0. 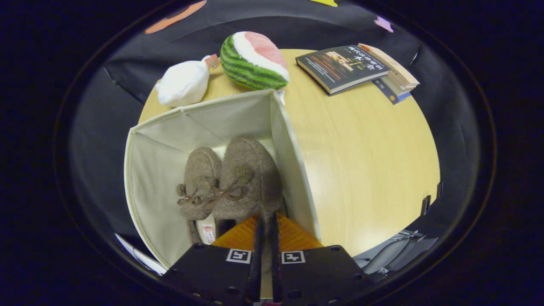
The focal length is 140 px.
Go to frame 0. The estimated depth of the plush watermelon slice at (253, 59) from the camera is 20.1 cm.
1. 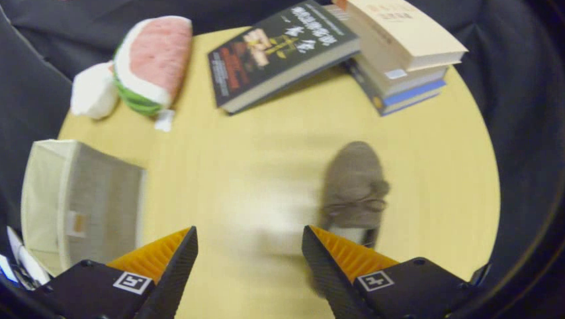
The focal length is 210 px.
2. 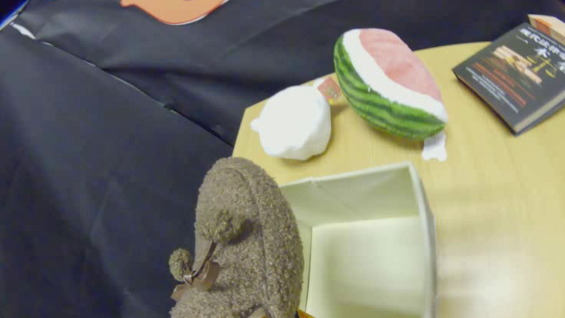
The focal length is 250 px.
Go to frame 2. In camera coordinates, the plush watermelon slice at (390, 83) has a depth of 30.9 cm.
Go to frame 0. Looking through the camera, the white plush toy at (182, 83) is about 21.0 cm away.
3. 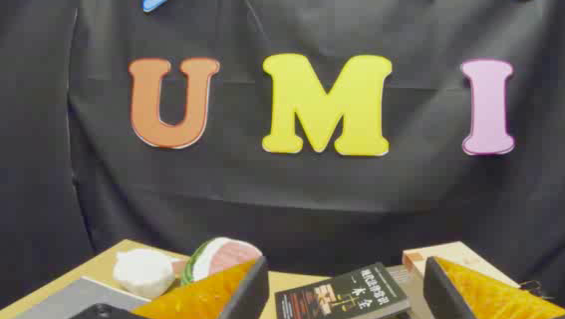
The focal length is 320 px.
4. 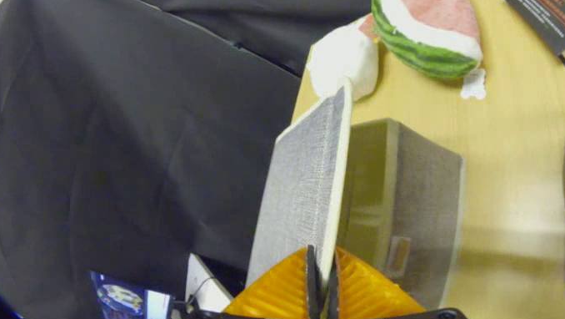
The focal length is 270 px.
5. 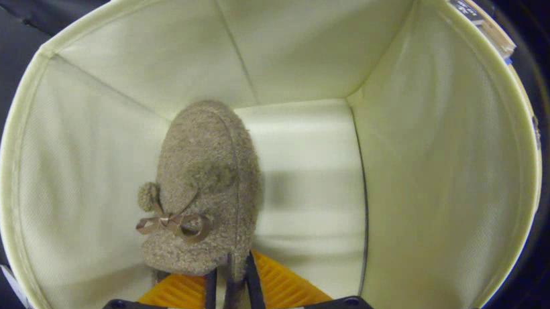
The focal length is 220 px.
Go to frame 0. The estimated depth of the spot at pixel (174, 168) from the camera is 18.7 cm.
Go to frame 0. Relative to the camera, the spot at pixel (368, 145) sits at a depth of 27.8 cm.
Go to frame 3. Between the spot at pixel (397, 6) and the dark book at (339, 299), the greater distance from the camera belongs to the spot at pixel (397, 6).
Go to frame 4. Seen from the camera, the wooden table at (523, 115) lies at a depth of 22.9 cm.
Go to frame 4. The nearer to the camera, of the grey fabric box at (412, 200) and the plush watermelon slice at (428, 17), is the grey fabric box.
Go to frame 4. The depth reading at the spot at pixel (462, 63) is 25.6 cm.
